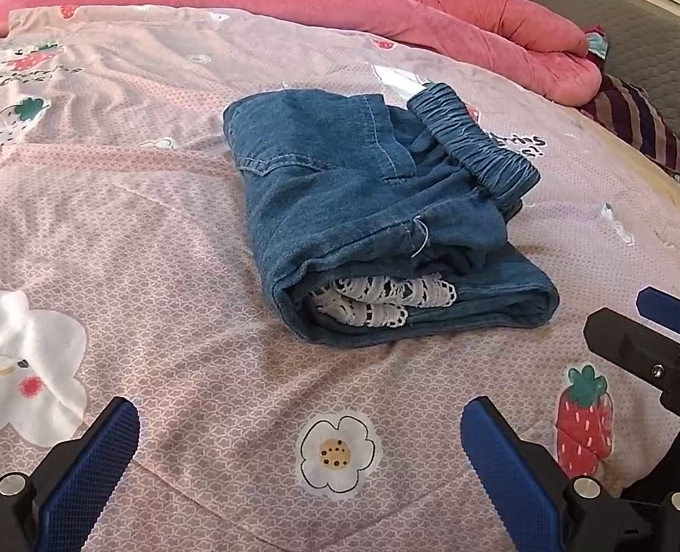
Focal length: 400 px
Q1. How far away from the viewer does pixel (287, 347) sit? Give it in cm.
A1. 16.9 cm.

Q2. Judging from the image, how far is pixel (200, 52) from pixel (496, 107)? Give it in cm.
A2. 43.4 cm.

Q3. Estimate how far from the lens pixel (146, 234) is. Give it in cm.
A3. 19.3 cm.

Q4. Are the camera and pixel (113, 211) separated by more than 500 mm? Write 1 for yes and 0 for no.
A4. 0

